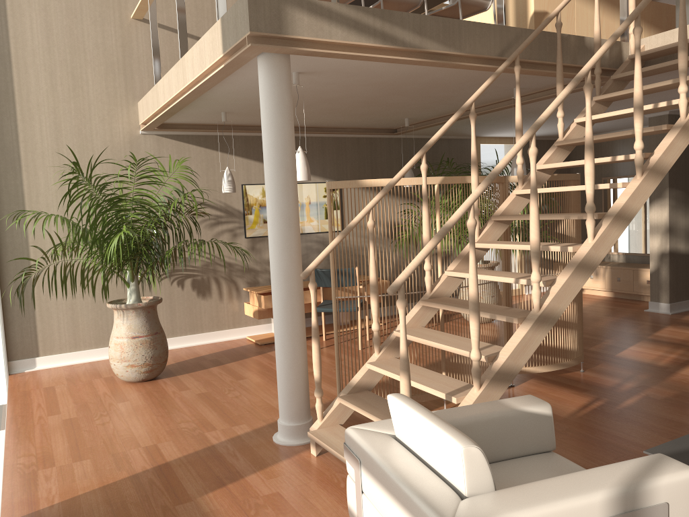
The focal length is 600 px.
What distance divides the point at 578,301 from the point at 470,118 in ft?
6.10

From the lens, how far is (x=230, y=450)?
3.70 m

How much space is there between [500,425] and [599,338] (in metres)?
4.17

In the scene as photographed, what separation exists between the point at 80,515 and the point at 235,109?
13.0 ft

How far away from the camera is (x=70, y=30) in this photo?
6.05 m

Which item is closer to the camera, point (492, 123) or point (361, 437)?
point (361, 437)

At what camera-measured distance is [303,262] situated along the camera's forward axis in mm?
7412

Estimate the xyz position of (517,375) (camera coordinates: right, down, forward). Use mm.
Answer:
(1442, 977, 4965)

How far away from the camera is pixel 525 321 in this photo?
10.2 feet

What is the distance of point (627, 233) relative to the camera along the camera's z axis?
8.79 metres

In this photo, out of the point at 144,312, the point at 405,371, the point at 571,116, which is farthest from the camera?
the point at 571,116

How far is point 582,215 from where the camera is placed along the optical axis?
3.44 m

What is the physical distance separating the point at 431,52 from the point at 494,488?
9.80 ft

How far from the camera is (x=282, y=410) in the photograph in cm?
379

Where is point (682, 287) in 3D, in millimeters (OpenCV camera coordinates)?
(4136, 358, 7300)

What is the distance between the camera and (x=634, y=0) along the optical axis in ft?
15.5

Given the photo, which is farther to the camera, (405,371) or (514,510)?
(405,371)

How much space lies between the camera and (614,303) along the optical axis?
318 inches

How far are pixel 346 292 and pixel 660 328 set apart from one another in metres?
3.44

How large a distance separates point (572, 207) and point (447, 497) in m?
3.52

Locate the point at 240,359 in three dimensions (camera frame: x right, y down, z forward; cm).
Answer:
(-105, 102, 603)

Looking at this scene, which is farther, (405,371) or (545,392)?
(545,392)

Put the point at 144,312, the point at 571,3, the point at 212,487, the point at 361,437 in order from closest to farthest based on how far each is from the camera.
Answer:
the point at 361,437 < the point at 212,487 < the point at 144,312 < the point at 571,3
